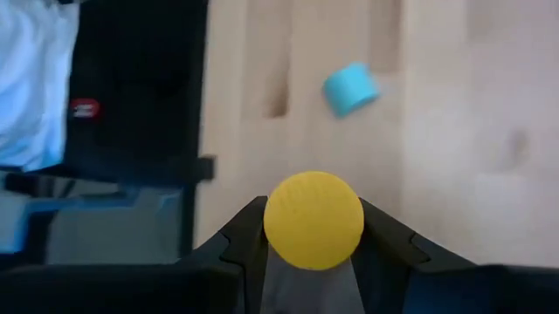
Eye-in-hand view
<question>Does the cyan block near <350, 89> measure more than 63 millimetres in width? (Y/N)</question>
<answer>N</answer>
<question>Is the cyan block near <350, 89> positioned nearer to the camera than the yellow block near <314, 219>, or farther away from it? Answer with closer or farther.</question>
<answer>farther</answer>
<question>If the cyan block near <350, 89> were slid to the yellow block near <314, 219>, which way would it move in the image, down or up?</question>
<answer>down</answer>
